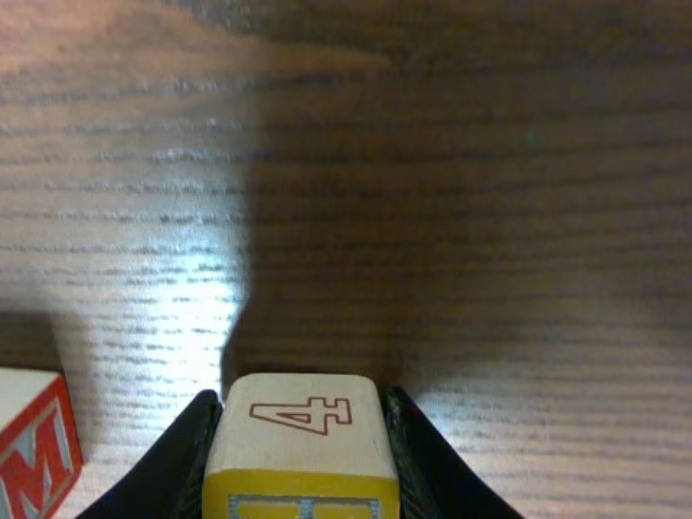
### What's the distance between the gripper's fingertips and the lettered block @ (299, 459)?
Roughly 2.4 cm.

